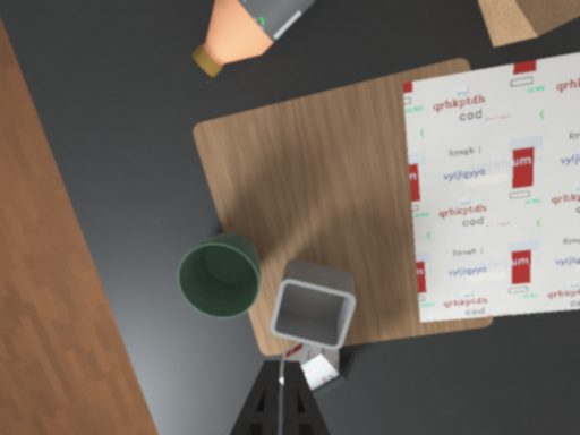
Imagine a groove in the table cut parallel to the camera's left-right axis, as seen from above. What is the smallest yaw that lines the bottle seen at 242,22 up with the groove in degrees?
41
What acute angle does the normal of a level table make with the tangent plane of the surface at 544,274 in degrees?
90
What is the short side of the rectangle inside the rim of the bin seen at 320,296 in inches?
2.7
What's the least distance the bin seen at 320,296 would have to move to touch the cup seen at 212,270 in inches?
0.9
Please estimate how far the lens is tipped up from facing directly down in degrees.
20
